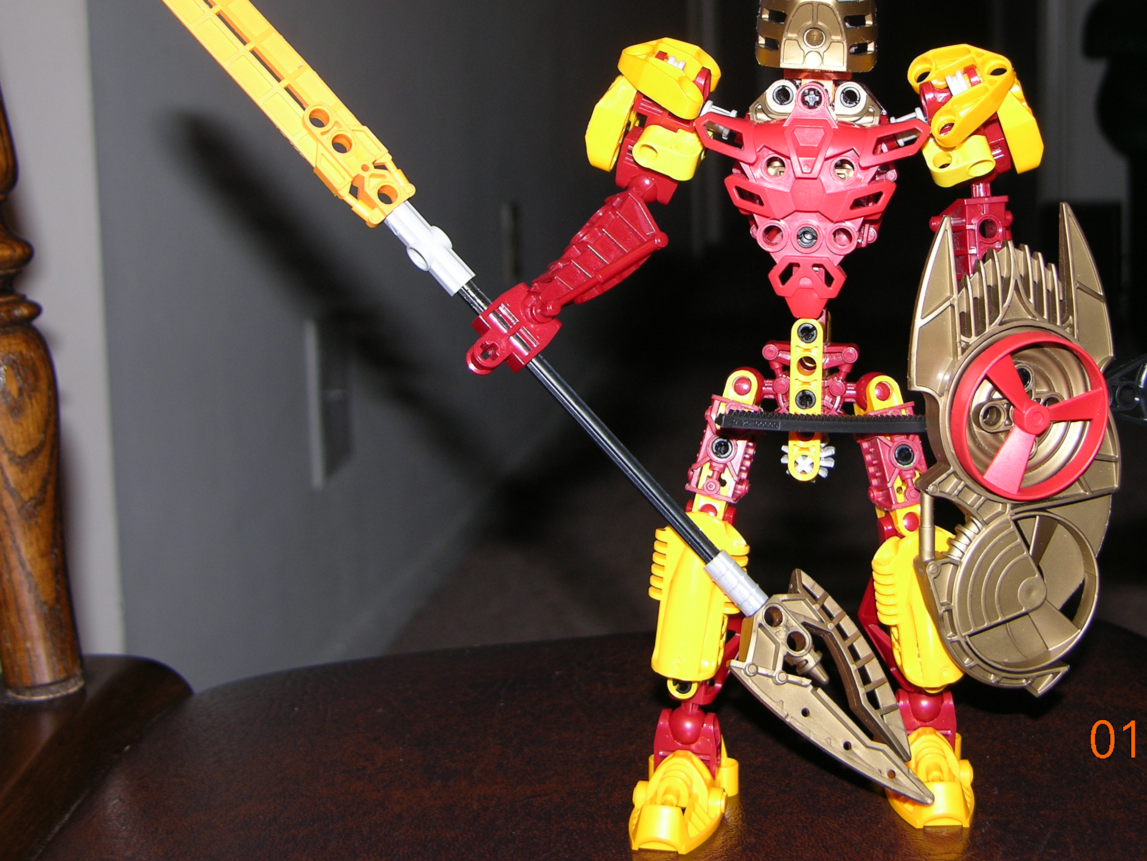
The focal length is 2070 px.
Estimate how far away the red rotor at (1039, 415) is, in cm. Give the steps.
Edge pixels: (1031, 329), (1031, 500)
True size ≈ 3.9 cm
Size in the image = 500 - 329 = 171 px
Depth = focal length * true size / size in the image = 2070 * 3.9 / 171 = 47.2 cm
